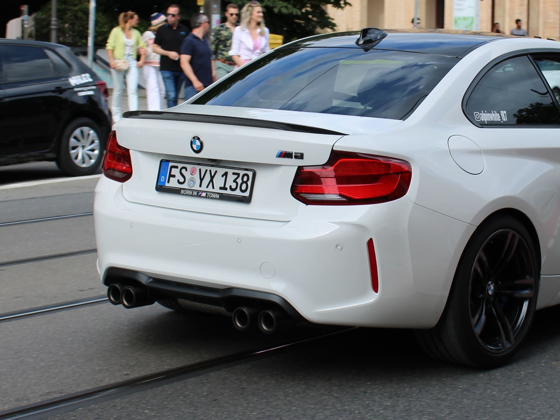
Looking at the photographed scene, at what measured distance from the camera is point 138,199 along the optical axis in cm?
545

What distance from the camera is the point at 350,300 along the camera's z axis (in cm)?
481

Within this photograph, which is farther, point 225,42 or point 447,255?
point 225,42

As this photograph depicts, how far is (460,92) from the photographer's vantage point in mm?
5351

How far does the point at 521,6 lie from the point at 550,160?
2685 inches

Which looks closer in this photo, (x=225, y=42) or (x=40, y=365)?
(x=40, y=365)

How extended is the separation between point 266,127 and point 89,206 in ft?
20.7

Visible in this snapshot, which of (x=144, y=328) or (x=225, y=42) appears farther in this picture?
(x=225, y=42)

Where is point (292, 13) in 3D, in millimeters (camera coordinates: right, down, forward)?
(335, -5424, 33543)

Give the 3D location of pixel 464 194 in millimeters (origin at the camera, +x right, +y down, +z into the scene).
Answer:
(768, -65, 5026)

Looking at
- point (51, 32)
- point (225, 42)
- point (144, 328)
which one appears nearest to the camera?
point (144, 328)

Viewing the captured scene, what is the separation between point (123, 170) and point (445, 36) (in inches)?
67.3

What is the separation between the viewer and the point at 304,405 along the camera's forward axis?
15.9ft

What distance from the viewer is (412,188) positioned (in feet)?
16.0

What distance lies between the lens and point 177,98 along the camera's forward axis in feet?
55.6

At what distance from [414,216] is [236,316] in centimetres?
83

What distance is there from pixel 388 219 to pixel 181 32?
12843 millimetres

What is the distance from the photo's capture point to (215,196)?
16.9 ft

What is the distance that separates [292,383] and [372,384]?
1.10 ft

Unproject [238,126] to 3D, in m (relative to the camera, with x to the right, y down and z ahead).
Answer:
(-0.17, -0.35, 5.15)

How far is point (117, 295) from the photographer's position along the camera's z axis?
5461 mm

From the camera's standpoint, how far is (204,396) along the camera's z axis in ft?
16.2

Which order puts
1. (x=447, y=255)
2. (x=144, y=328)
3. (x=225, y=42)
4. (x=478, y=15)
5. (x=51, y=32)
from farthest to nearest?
(x=478, y=15) > (x=51, y=32) > (x=225, y=42) > (x=144, y=328) > (x=447, y=255)
